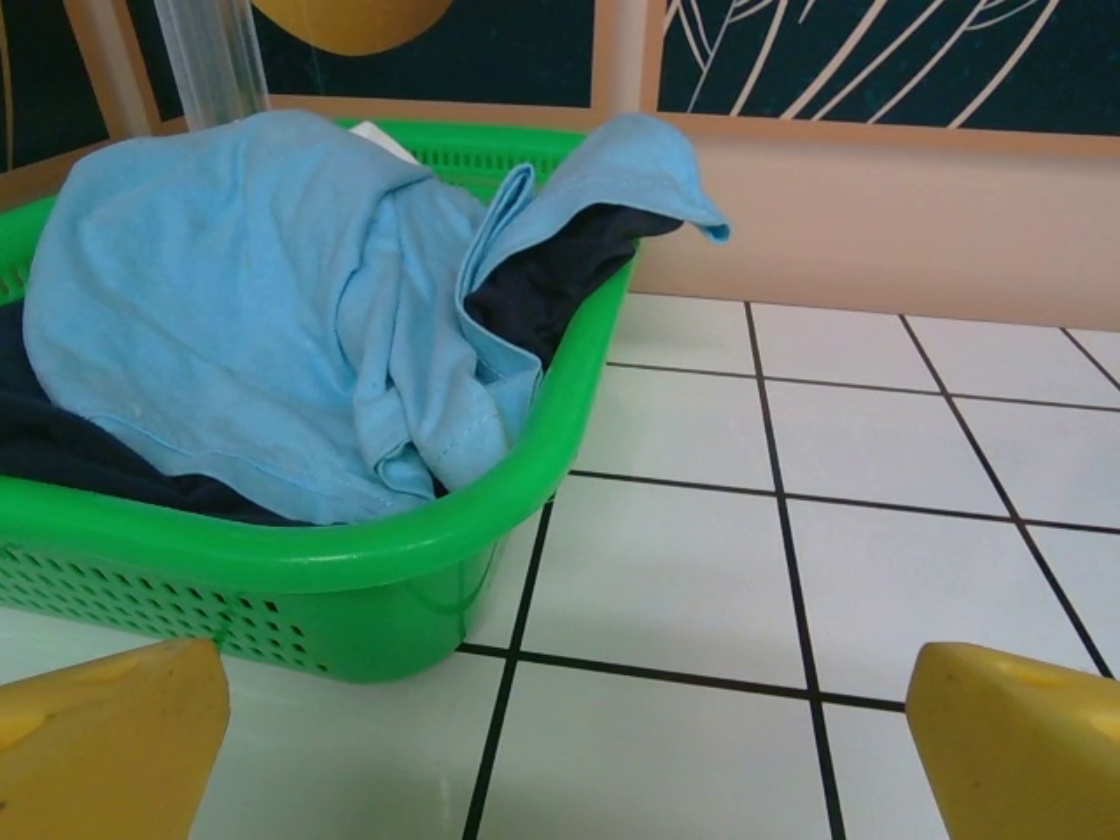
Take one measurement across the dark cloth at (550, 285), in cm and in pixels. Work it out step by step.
Actual size ≈ 6.0 cm
Edges: (502, 337), (625, 207)
Size in the image = √((625 − 502)² + (337 − 207)²) = 179 px
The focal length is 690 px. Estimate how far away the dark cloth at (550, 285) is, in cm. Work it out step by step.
Depth = focal length × actual size ÷ size in the image = 690 × 6.0 ÷ 179 = 23.1 cm
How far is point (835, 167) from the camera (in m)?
0.424
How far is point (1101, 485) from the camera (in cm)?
31.1
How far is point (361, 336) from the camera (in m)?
0.243
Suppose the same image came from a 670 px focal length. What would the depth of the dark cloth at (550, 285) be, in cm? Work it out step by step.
Depth = focal length × actual size ÷ size in the image = 670 × 6.0 ÷ 179 = 22.5 cm
